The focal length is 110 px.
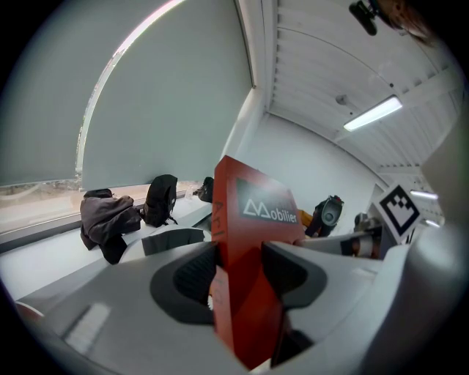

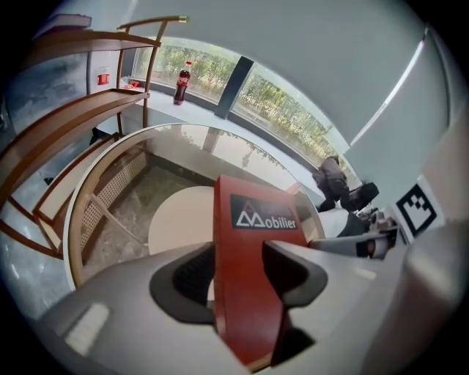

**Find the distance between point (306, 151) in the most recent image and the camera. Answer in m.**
approximately 0.823 m

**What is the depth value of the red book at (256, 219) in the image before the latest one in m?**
approximately 0.129 m

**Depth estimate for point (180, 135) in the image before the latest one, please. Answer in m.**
approximately 0.830 m

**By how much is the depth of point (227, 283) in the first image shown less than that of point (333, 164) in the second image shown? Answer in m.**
0.598 m

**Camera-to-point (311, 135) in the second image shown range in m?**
approximately 0.730 m

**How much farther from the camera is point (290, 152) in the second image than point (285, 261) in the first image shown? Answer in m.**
0.706 m

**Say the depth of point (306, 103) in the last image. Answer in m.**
approximately 0.567 m

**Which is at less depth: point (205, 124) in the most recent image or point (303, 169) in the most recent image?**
point (205, 124) in the most recent image

